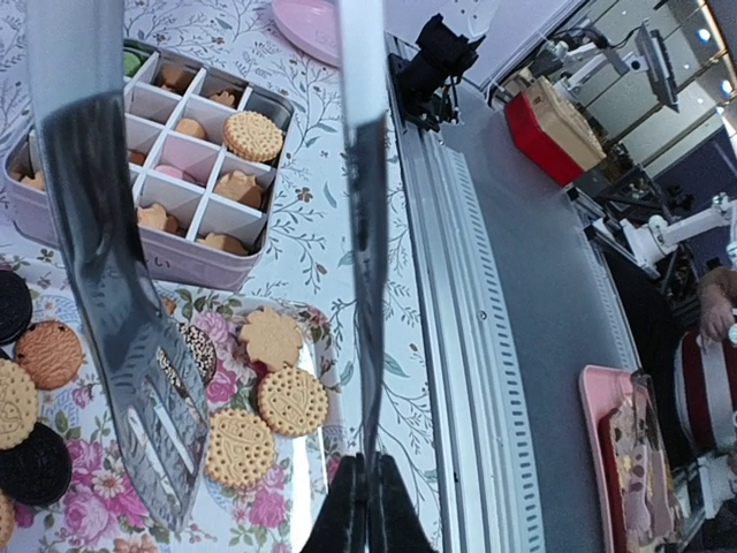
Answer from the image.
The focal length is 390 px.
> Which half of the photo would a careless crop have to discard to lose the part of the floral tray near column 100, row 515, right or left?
Left
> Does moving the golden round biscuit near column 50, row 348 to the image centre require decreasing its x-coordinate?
No
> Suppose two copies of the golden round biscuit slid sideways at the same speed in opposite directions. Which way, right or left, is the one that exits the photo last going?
Right
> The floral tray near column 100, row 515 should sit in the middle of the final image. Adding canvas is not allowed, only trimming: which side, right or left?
Right
